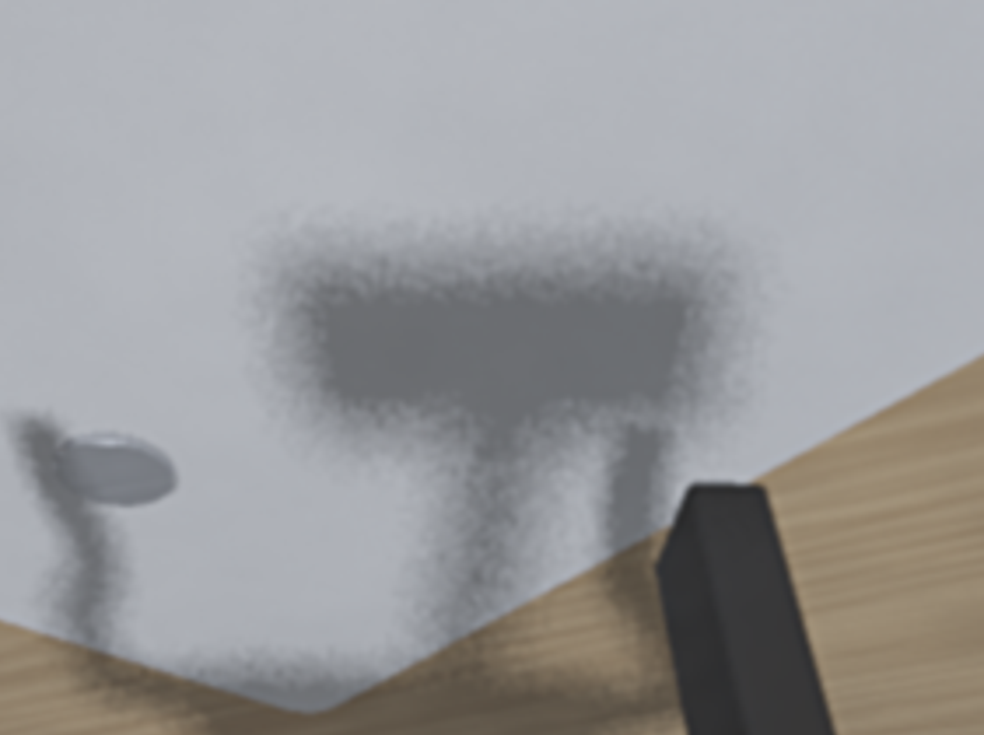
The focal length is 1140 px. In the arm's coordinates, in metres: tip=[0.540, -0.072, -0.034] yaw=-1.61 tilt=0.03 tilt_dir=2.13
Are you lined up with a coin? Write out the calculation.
Coin: pixel (113, 470)
Going straight down, the gripper lands at: (290, 229)
Error right in the picture ≈ -0.032 m
Error up in the picture ≈ -0.060 m
Picture right, in the arm's axes = (cos(yaw), sin(yaw)) = (cos(-1.61), sin(-1.61)) = (-0.039, -0.999)
Picture up, in the arm's axes = (-sin(yaw), cos(yaw)) = (0.999, -0.039)
Move = error right × picture right + error up × picture up = -0.032 × (-0.039, -0.999) + (-0.060) × (0.999, -0.039) = (-0.059, 0.034) m
Target = tip + move = (0.540, -0.072) + (-0.059, 0.034) = (0.481, -0.038) m
Length of the move = √((-0.059)² + 0.034²) = 0.068 m
Lined up (within 0.02 m)? 0.068 ≥ 0.02, so no
